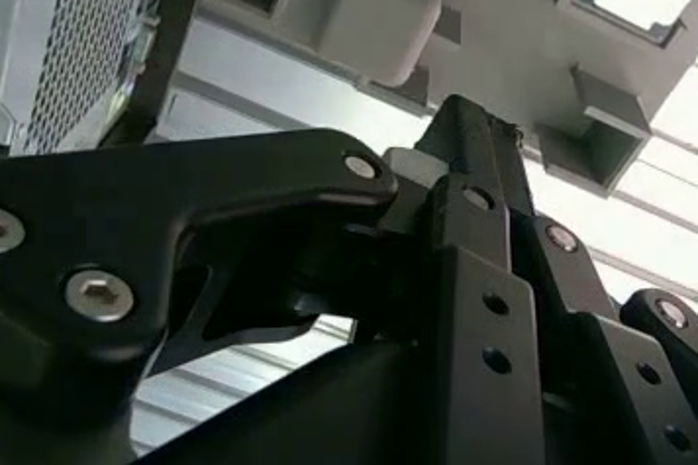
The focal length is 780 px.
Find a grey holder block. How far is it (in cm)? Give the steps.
Location: (591, 157)
Edges: (567, 180), (618, 89)
Span in pixels = √((618 − 567)² + (180 − 89)²) = 104 px
True span ≈ 4.8 cm
Depth = focal length × true span ÷ span in pixels = 780 × 4.8 ÷ 104 = 36.0 cm
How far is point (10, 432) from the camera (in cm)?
6.7
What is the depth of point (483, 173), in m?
0.13
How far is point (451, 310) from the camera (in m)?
0.09
